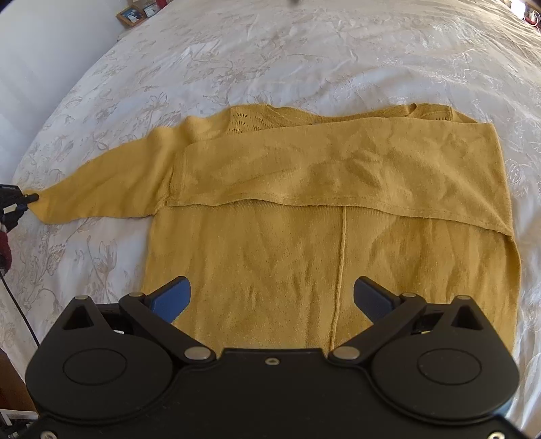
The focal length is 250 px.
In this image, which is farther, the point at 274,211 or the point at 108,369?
the point at 274,211

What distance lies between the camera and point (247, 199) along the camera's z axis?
24.7cm

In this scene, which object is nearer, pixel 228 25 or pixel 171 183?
pixel 171 183

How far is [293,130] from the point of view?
270 mm

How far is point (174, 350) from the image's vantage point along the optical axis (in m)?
0.056

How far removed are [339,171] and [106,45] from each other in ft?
6.029

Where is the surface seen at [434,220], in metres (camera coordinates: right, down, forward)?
(0.146, -0.002, 0.198)

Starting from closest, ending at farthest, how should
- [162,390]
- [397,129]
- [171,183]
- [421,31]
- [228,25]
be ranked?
[162,390]
[397,129]
[171,183]
[421,31]
[228,25]

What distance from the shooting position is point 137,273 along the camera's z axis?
24.4 centimetres

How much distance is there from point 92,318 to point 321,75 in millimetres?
369

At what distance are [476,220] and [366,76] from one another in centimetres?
24.1

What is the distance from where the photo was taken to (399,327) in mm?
65

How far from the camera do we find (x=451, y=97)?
25.2 cm

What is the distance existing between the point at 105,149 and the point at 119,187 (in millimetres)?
130

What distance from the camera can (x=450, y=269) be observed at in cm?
17.5

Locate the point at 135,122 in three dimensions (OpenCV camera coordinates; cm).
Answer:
(-24.2, -17.3, 35.7)

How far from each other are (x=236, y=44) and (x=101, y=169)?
35.8 cm

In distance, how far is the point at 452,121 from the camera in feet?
0.761

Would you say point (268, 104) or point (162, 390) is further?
point (268, 104)

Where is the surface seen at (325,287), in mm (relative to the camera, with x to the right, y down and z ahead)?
(40, 52, 197)

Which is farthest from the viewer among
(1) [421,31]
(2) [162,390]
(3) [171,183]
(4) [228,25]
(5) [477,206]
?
(4) [228,25]

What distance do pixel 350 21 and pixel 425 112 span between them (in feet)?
1.116

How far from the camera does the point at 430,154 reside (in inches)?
8.77
